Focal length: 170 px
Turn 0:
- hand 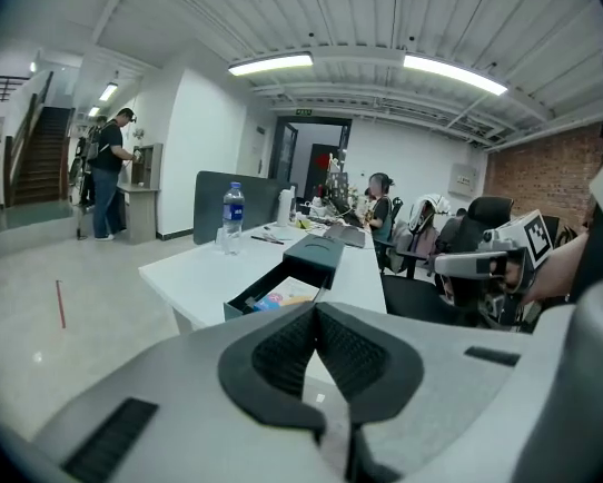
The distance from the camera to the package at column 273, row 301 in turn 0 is 1 foot.
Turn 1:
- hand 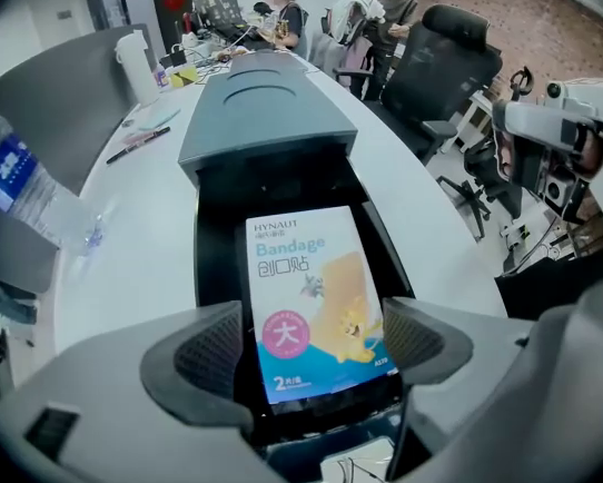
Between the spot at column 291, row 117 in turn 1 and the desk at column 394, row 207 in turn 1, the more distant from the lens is the desk at column 394, row 207 in turn 1.
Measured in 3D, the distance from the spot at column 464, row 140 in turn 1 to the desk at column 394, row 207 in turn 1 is 9 feet.
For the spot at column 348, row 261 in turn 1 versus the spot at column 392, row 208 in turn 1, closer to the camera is the spot at column 348, row 261 in turn 1.
